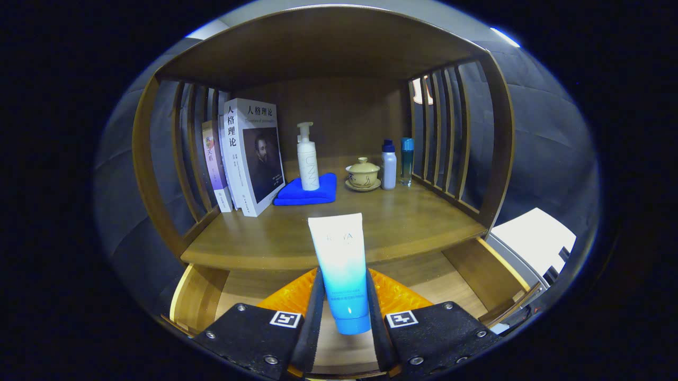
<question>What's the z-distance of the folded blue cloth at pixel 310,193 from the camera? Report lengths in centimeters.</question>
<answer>35.9</answer>
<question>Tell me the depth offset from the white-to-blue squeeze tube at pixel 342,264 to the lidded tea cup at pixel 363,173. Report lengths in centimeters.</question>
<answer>25.2</answer>
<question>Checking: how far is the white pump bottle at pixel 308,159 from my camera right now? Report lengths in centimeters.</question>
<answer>37.3</answer>
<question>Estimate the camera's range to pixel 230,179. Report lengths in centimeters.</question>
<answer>29.4</answer>
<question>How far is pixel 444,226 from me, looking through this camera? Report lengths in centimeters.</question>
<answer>24.6</answer>
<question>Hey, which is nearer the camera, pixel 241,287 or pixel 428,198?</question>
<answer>pixel 241,287</answer>
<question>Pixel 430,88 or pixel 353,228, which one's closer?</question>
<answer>pixel 353,228</answer>
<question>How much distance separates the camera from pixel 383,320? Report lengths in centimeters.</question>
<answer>6.4</answer>
